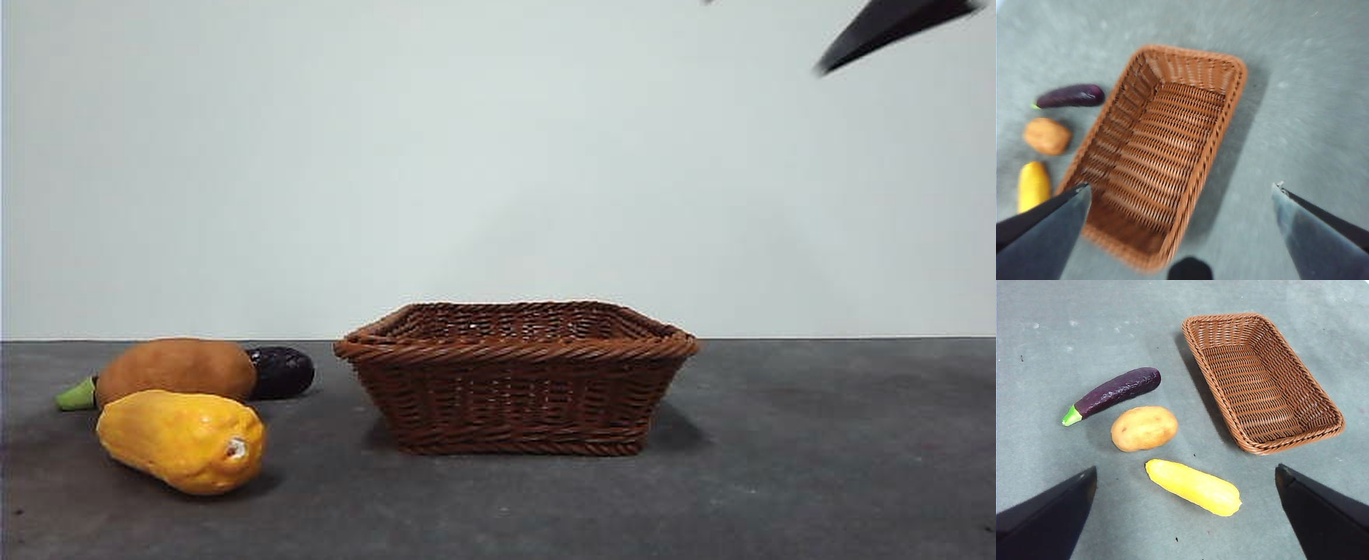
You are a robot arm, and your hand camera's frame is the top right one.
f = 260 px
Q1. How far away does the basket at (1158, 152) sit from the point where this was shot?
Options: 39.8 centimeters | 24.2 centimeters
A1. 39.8 centimeters

